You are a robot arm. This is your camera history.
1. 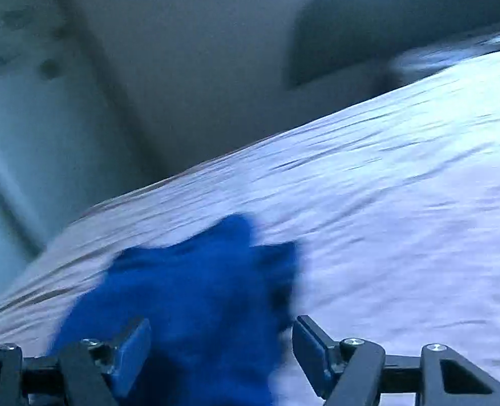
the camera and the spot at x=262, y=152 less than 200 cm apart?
yes
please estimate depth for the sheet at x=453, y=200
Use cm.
29.6 cm
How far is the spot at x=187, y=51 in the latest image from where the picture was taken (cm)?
155.0 cm
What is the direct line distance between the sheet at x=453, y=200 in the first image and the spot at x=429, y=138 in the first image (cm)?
16.2 cm
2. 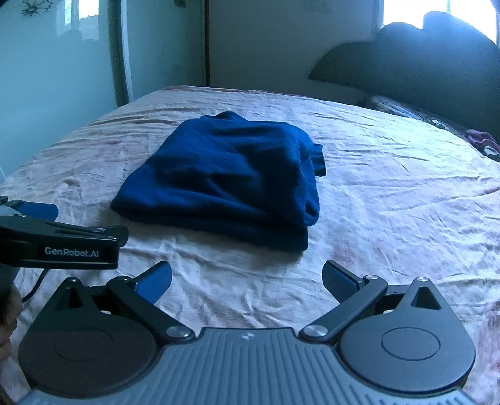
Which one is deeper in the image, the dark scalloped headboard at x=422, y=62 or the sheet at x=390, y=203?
the dark scalloped headboard
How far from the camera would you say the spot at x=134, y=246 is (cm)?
19.9 cm
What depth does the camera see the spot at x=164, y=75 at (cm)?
113.6 cm
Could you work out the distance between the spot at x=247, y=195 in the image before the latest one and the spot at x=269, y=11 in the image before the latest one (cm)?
115.8 cm
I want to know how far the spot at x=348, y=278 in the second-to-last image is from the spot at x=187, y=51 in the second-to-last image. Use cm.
150.5 cm
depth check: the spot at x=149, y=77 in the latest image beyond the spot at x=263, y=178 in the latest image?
yes
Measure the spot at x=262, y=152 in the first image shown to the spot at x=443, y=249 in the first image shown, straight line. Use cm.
48.5 cm
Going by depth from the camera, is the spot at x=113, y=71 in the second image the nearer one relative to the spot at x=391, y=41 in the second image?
yes
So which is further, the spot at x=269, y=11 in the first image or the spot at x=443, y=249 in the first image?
the spot at x=269, y=11 in the first image
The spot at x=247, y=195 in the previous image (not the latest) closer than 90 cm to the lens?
yes
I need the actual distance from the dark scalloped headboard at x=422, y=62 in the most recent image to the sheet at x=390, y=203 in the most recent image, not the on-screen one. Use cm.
148.8 cm
